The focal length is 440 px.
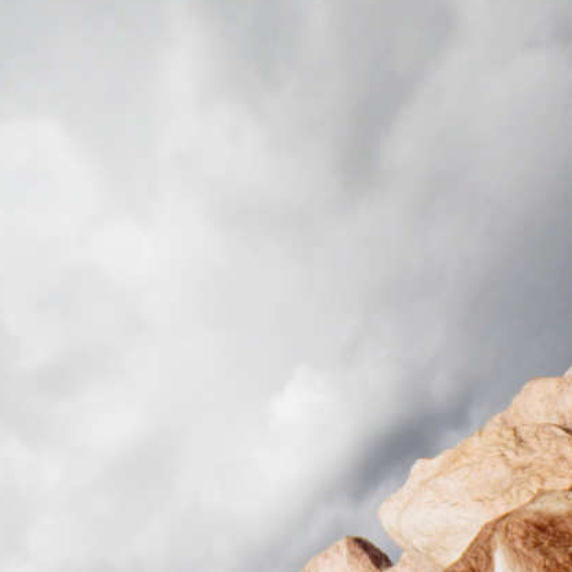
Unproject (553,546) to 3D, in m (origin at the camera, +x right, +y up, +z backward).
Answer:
(11.36, -11.23, -20.42)

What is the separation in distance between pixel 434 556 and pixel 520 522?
13.5m

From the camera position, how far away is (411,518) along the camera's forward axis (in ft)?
111

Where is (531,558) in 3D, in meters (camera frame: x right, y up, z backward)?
(10.25, -11.58, -20.03)

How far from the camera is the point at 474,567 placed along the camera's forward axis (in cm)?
2184

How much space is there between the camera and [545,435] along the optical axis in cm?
3151

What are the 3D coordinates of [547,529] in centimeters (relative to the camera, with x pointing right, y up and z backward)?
(1153, -1089, -2113)

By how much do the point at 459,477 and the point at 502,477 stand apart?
10.1 feet

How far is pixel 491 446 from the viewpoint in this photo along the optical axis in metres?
32.4

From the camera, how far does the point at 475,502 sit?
1233 inches

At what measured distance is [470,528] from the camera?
3060cm

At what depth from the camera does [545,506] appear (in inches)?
875

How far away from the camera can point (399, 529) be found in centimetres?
3657

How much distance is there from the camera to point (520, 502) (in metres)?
29.6
